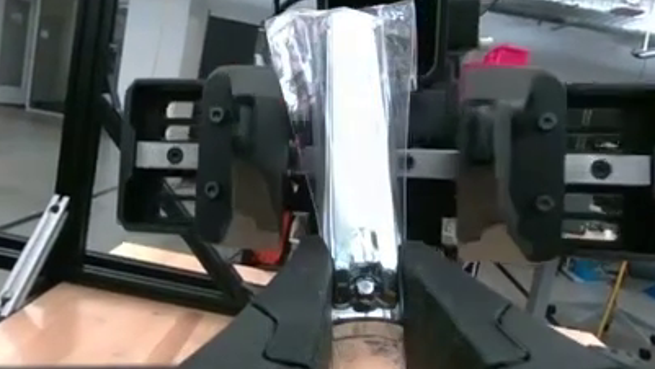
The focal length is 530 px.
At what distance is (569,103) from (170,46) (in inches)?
199.72

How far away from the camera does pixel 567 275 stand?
3834 millimetres

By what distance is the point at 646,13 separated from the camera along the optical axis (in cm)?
461.5

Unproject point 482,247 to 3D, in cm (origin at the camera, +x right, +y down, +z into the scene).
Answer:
(4.5, 1.8, 15.5)

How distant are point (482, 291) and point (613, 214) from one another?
11.6 centimetres

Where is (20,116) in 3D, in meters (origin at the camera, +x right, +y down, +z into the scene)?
(-3.079, -0.679, 5.115)

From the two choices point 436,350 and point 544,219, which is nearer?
point 436,350

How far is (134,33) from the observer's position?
478.9 cm

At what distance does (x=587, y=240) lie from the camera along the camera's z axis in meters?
0.17

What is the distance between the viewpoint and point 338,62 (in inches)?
4.53

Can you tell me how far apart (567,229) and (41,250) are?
582 millimetres

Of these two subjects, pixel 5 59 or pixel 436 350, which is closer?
pixel 436 350

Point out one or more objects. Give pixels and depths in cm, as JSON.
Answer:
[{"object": "small silvery packet", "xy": [352, 118], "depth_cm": 11.0}]

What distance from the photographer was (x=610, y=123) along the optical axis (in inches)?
6.95

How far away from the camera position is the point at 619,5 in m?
4.61

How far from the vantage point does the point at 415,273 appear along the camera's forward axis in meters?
0.09

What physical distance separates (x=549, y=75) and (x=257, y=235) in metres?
0.10

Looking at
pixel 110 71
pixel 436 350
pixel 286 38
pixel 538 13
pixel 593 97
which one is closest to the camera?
pixel 436 350
